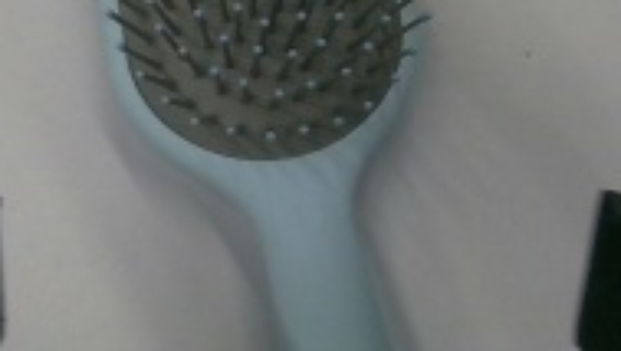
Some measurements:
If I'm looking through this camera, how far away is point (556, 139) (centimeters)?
17.8 cm.
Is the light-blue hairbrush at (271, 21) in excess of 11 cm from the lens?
Yes.
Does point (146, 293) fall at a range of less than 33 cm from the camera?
Yes.
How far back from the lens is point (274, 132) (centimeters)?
15.5 cm.
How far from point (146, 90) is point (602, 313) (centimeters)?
10.0 cm.
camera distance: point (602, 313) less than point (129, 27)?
Yes.
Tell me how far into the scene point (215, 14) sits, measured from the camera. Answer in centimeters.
15.4 cm.
